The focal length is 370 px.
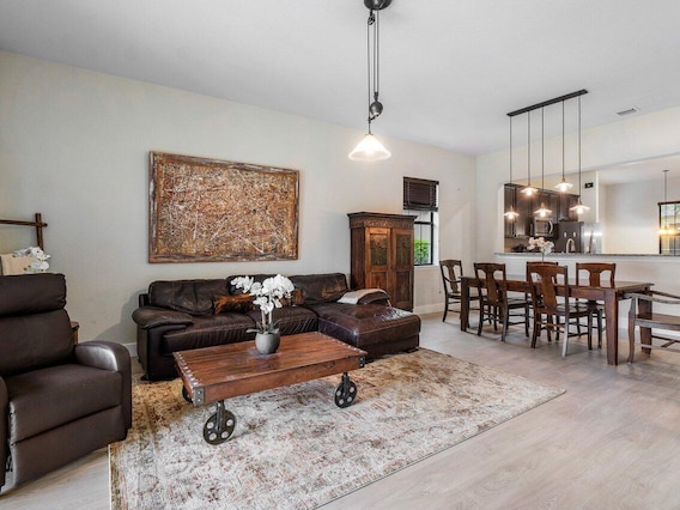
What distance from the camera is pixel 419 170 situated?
658 centimetres

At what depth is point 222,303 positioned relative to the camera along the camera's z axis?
401cm

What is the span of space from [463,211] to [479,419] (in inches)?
208

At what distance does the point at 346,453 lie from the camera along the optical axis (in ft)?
7.11

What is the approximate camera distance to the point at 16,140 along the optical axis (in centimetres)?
348

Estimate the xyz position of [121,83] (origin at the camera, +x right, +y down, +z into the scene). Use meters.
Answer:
(-2.39, -1.88, 3.98)

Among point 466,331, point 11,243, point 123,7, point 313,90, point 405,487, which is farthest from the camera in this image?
point 466,331

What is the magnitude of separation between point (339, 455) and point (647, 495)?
1548mm

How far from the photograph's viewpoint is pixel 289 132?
16.8ft

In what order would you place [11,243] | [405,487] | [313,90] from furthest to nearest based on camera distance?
[313,90] → [11,243] → [405,487]

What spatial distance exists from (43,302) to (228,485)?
178 cm

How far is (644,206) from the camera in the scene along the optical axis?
29.4ft

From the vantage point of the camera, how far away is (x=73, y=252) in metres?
3.74

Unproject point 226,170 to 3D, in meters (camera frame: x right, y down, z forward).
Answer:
(-1.42, -1.06, 4.58)

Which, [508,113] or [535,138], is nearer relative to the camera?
[508,113]

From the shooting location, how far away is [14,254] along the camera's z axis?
3.25 metres

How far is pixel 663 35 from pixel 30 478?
5.45 m

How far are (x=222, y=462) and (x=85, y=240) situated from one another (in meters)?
2.95

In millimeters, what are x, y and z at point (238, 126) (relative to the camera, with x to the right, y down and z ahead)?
(-1305, -1658, 4713)

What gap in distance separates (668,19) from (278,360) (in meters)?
4.05

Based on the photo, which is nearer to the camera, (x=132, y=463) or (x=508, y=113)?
(x=132, y=463)

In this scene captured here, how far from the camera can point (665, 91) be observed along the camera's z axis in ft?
14.1

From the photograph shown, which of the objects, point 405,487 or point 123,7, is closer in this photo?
point 405,487
